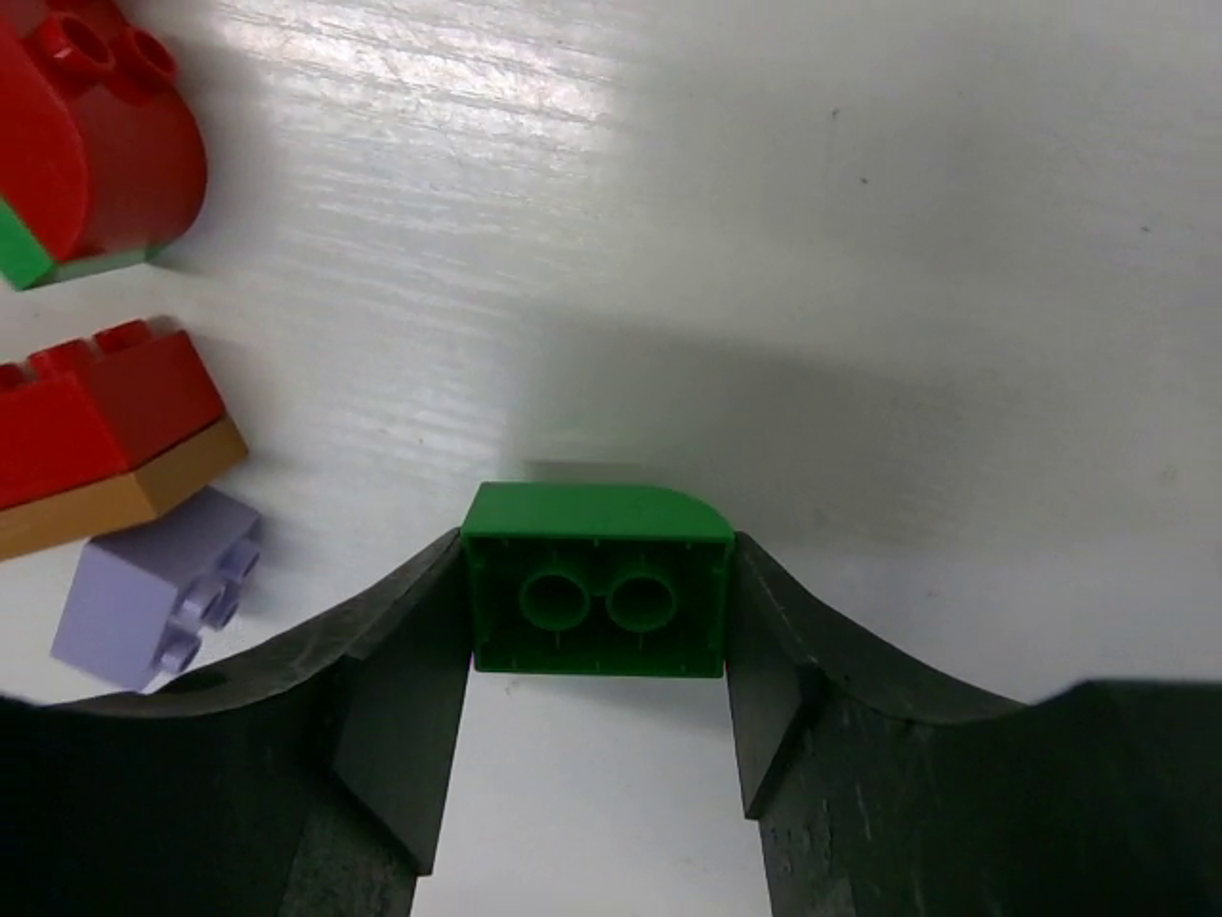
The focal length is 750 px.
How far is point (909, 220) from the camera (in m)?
0.137
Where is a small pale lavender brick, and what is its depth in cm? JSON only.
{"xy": [159, 581], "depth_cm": 14.2}
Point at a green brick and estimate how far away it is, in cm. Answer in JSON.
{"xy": [596, 577], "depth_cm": 13.4}
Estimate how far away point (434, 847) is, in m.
0.099
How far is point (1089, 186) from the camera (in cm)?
13.2
